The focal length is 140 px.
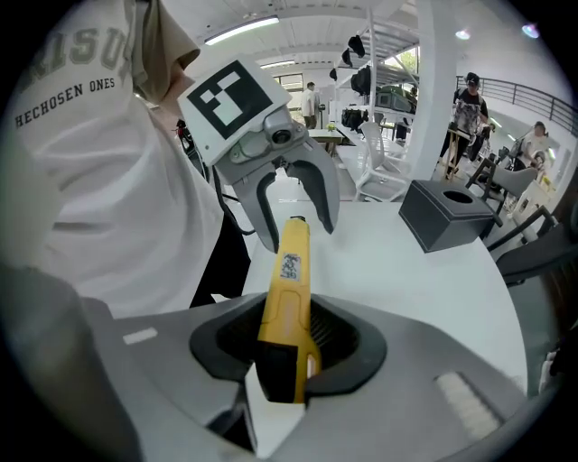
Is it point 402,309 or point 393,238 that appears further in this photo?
point 393,238

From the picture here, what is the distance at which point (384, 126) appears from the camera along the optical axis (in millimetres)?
2606

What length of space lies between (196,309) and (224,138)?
124mm

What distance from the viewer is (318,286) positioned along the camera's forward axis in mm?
201

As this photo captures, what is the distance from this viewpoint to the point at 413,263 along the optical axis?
198mm

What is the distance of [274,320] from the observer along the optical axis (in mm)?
77

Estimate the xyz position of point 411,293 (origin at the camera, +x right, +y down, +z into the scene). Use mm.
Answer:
(190, 107, 165)

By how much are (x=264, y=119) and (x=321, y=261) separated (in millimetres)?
216

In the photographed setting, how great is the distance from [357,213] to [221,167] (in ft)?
0.953

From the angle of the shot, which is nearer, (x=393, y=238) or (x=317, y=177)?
(x=317, y=177)

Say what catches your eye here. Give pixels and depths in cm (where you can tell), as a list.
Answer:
- knife [287, 290]: 9.6 cm
- dark box [447, 214]

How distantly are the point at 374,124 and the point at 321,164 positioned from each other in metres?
1.281

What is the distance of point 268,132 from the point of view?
99 millimetres

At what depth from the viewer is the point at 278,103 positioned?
89 mm

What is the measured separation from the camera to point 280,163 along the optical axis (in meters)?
0.138

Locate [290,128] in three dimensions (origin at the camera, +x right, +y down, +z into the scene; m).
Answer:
(-0.003, -0.085, 0.101)

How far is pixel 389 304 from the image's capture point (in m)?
0.163

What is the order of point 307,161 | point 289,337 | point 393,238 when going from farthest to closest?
1. point 393,238
2. point 307,161
3. point 289,337
